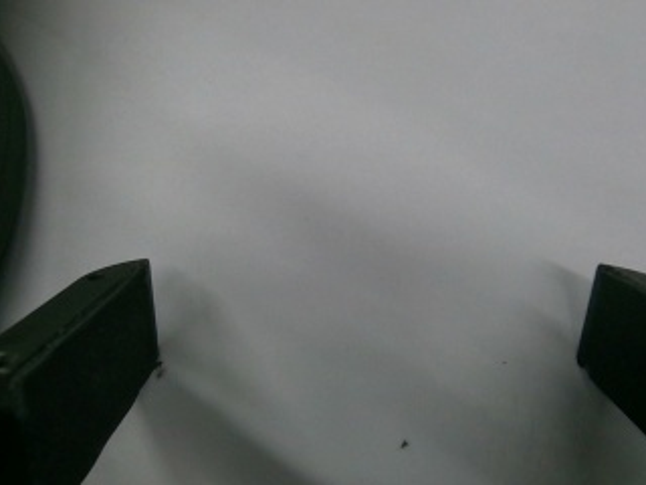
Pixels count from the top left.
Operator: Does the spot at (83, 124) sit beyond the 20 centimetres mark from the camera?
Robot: no
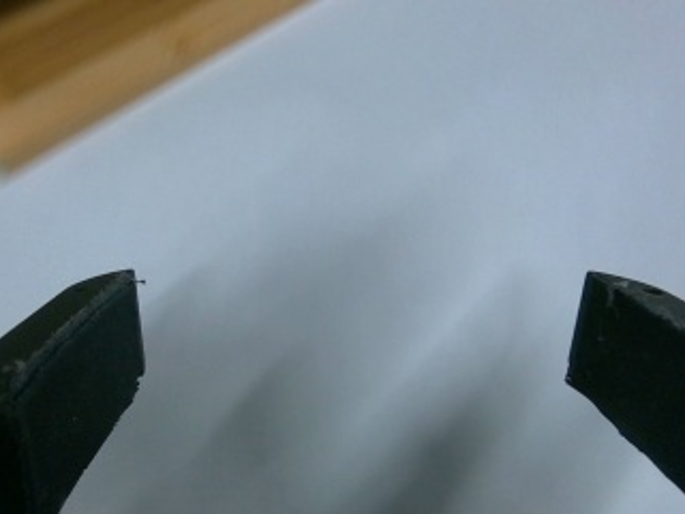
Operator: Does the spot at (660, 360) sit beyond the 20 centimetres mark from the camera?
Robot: no
